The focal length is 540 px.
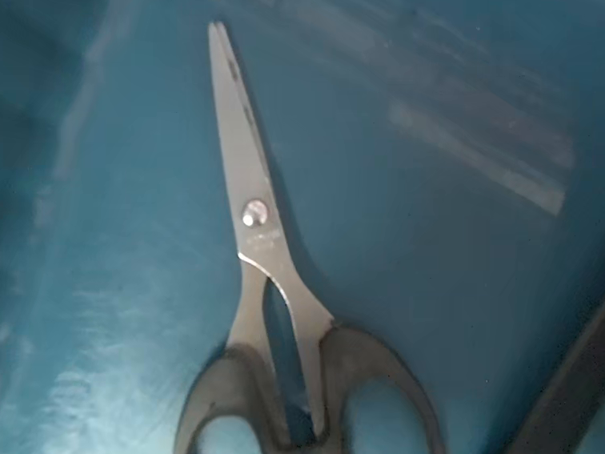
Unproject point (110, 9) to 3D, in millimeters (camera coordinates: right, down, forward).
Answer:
(-44, -46, 121)

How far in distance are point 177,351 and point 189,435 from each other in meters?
0.018

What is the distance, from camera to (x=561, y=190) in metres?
0.126

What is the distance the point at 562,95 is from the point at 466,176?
0.092 ft

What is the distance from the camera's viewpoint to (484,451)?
0.131 metres

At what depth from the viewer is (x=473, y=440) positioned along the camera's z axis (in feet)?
0.428

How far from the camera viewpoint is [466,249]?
0.417 ft

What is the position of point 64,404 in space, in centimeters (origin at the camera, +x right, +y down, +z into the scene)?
(-5.7, 3.9, 13.0)

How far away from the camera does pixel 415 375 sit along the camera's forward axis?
129mm

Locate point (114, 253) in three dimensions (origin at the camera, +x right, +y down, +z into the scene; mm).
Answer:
(-45, 6, 127)

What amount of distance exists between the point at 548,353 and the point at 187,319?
86 mm

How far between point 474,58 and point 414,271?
48 millimetres

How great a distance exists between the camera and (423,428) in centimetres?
13.0

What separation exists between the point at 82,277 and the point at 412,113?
0.281ft

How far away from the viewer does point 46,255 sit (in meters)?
0.129

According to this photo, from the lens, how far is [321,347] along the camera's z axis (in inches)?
4.98

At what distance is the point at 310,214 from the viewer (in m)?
0.125

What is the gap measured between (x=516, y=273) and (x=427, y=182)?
1.16 inches
